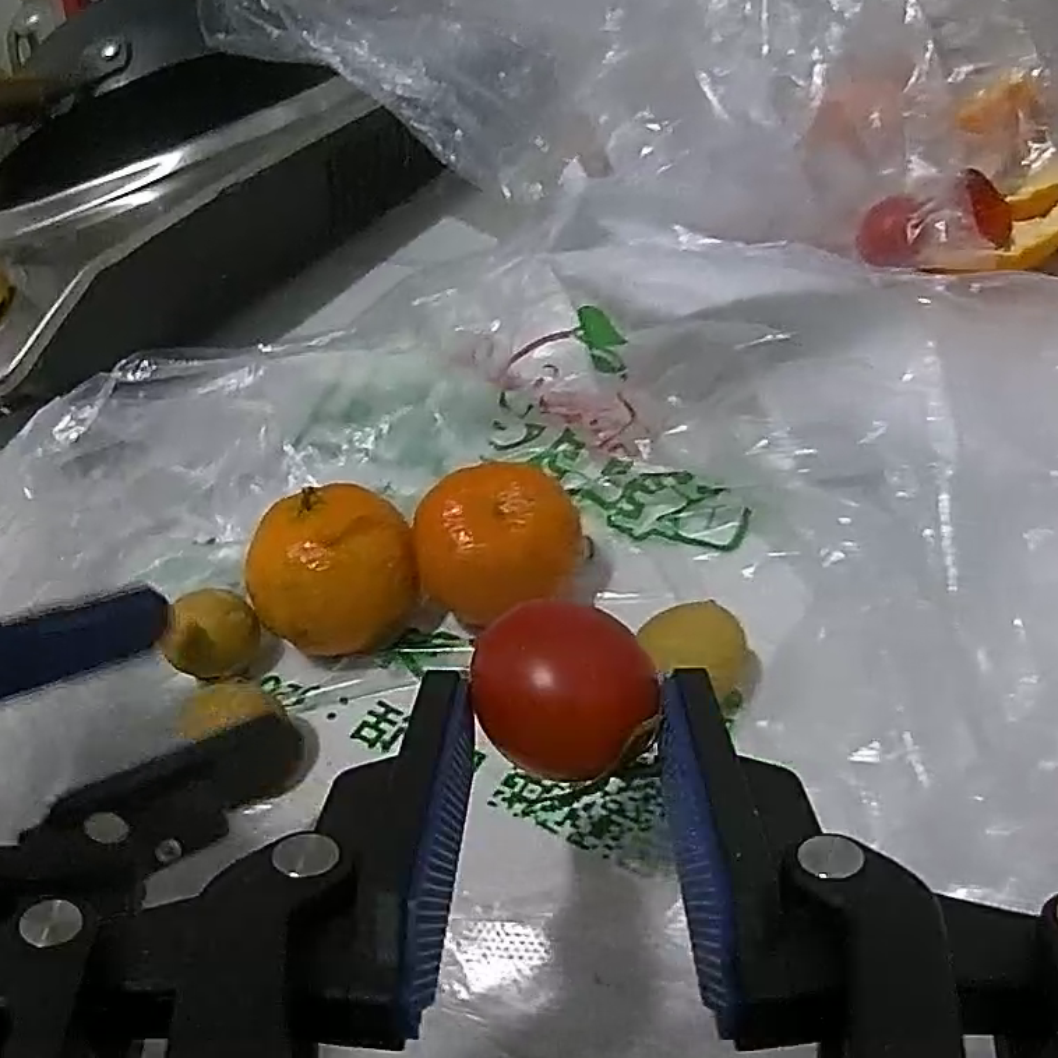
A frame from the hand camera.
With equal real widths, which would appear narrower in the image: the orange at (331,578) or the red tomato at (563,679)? the orange
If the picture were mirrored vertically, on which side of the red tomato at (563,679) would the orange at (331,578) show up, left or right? left
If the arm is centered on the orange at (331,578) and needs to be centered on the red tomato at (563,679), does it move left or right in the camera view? right
